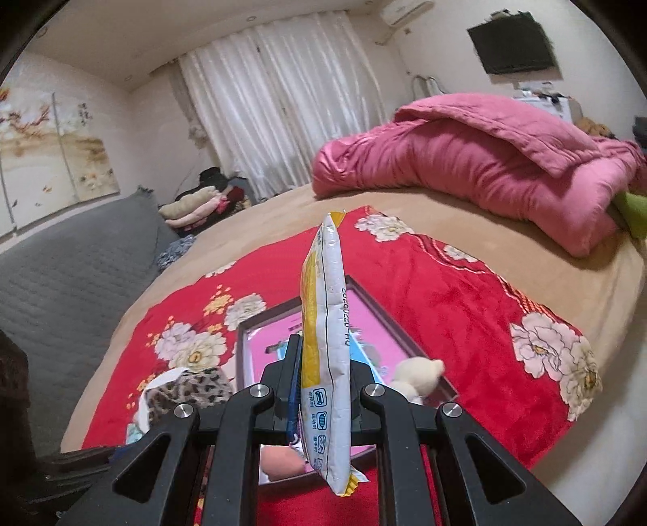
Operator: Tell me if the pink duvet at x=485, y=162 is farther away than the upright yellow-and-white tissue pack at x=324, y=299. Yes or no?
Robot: yes
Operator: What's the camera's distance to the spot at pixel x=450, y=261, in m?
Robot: 0.418 m
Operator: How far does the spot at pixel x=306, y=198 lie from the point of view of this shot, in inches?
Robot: 53.3 in
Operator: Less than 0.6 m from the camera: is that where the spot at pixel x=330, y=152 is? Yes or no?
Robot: no
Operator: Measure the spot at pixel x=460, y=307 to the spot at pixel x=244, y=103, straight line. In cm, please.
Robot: 300.8 cm
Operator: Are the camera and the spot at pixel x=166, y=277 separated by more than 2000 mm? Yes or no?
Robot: no
